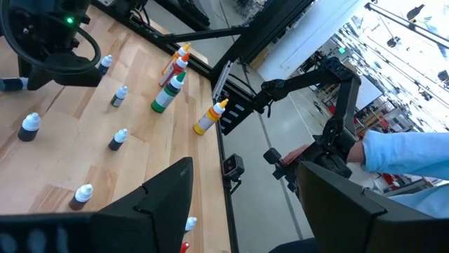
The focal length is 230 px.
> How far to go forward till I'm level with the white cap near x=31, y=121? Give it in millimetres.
About 177 mm, forward only.
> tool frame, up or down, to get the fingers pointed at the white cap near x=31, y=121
Move the gripper down.
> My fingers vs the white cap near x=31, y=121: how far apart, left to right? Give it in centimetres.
Estimate: 26.1 cm to the left.
